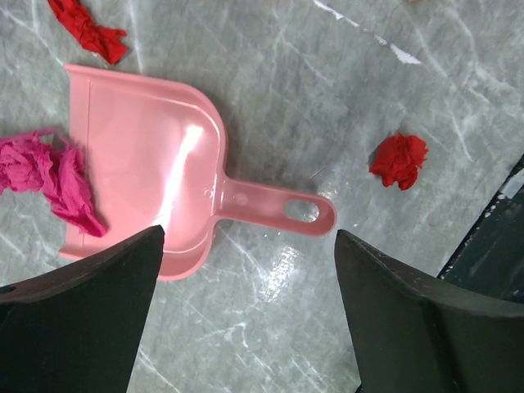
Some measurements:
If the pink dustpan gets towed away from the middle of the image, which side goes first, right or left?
Left
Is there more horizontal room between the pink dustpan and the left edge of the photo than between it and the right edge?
No
